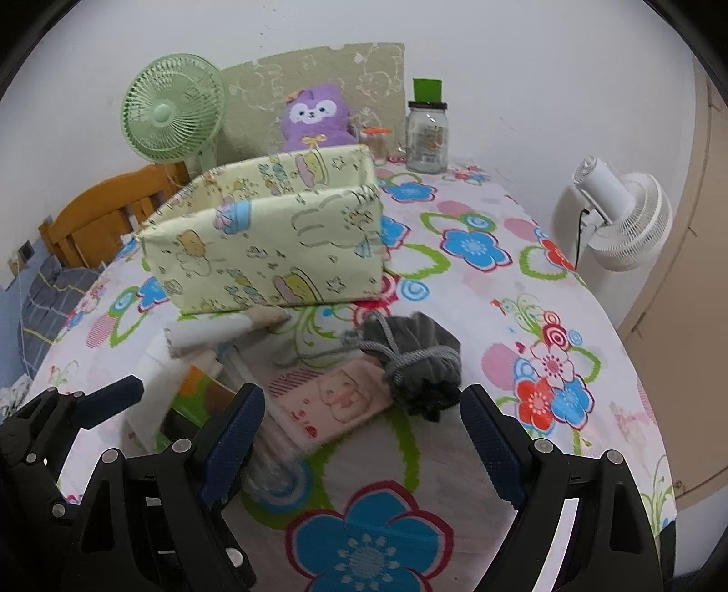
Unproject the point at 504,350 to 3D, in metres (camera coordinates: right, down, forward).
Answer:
(0.105, 0.029, 0.186)

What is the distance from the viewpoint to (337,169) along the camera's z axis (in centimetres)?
28.0

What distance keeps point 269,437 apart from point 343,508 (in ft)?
0.187

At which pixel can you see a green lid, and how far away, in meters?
(427, 91), 0.363 meters

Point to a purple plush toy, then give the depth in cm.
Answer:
(316,118), 42.7 cm

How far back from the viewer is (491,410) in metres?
0.089

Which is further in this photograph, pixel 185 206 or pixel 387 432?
pixel 185 206

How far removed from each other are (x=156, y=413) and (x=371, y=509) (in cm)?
14.5

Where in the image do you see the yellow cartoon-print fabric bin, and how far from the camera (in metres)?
(273,246), 0.182 metres

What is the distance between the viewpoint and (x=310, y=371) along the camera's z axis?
0.616ft

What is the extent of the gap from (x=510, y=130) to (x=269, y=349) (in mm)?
684

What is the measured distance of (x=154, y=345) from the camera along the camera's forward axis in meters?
0.171

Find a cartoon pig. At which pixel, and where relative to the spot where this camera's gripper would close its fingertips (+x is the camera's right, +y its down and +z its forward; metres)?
(332, 400), offset (-0.019, 0.017, 0.031)

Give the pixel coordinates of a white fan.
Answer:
(623, 218)

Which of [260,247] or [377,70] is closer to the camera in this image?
[260,247]

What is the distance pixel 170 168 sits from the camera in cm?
51.4

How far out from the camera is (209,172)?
268 millimetres

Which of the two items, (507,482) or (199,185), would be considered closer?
(507,482)

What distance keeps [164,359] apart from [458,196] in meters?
0.423

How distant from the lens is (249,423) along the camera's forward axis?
0.311 ft

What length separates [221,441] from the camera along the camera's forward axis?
73mm

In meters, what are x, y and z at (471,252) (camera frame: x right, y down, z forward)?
(0.115, -0.063, 0.277)

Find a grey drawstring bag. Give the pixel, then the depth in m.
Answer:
(414, 359), 0.145 m
